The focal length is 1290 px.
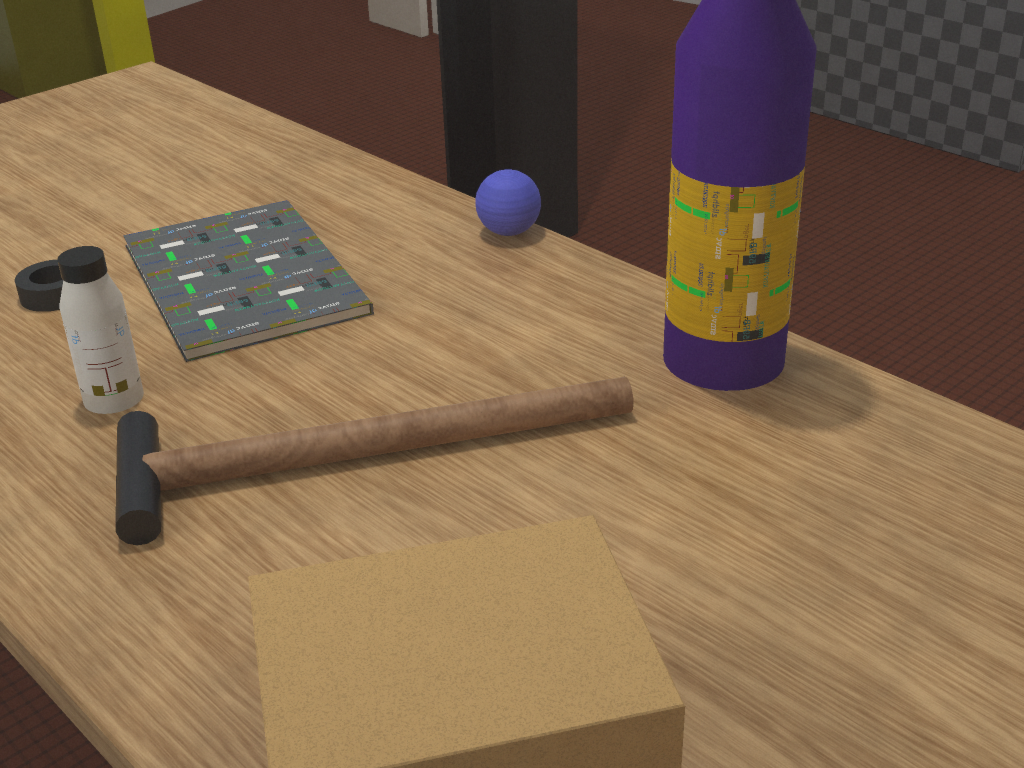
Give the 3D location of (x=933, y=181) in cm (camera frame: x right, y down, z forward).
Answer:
(99.7, -47.9, 304.0)

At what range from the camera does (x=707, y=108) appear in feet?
2.630

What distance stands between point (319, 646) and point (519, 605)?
0.311 feet

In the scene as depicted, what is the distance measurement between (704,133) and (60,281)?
21.13 inches

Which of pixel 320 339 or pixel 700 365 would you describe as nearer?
pixel 700 365

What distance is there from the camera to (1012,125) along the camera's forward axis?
9.925ft

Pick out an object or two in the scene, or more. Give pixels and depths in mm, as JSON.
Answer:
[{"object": "hammer", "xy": [332, 444], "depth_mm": 829}, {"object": "bottle", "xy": [98, 332], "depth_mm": 868}]

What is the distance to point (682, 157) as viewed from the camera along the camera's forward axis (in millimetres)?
835

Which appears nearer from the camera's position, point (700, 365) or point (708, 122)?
point (708, 122)

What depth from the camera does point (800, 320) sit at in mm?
2511

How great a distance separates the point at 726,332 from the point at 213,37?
3.596m

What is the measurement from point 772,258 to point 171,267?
50.2cm

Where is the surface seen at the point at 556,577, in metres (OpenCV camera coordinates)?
(0.022, 0.094, 0.622)

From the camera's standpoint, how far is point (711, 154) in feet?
2.675

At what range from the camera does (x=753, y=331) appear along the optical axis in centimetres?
88.0

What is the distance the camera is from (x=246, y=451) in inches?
32.25

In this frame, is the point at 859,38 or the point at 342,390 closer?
the point at 342,390

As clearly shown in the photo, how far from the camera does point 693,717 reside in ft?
2.139
